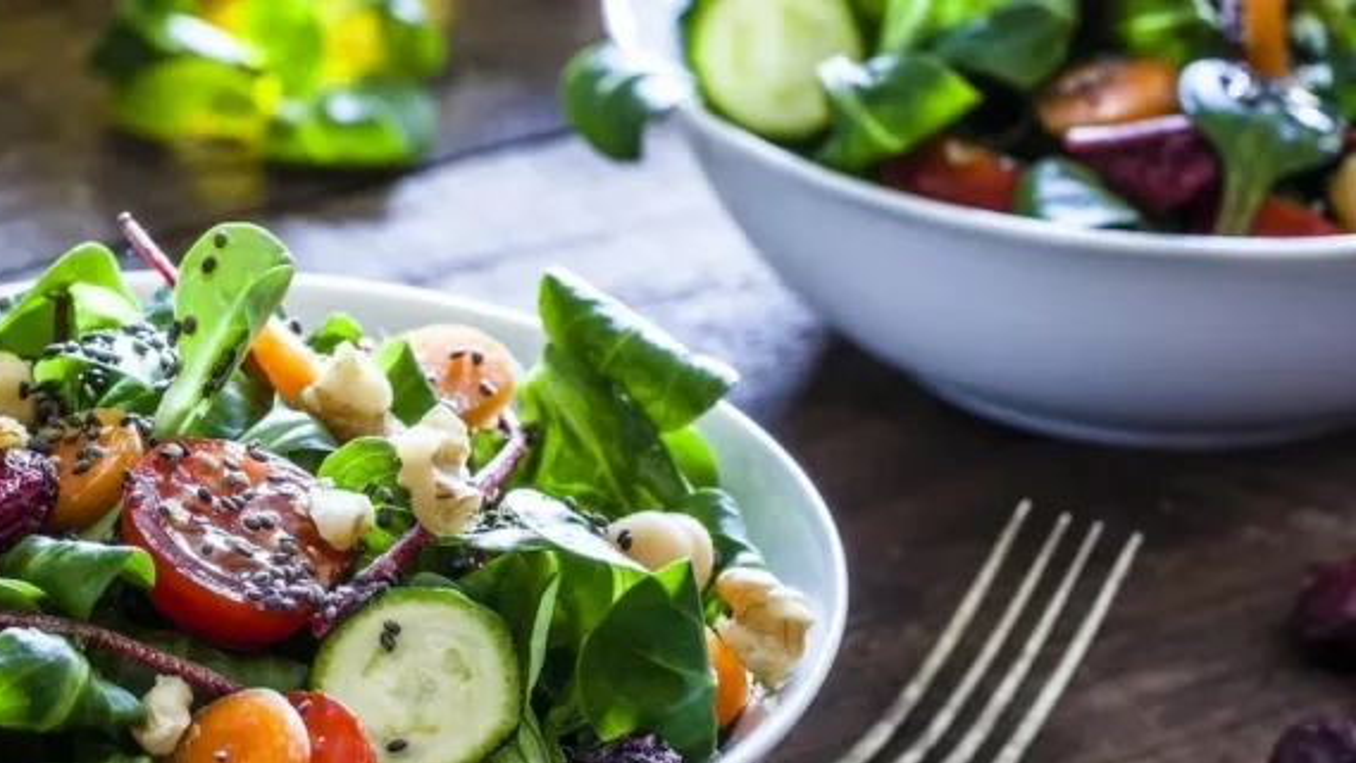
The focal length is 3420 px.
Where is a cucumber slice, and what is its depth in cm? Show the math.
Position in the image: (425, 683)
Edges: (358, 613), (489, 752)
Size in the image = √((489 - 358)² + (752 - 613)²) = 191 px
Actual size ≈ 2.4 cm
Distance from the camera = focal length × actual size / size in the image = 3420 × 2.4 / 191 = 43.0 cm
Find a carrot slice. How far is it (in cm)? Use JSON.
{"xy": [241, 761], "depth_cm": 40.6}
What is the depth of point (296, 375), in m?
0.47
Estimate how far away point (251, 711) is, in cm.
41.0
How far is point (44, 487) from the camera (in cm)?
42.9
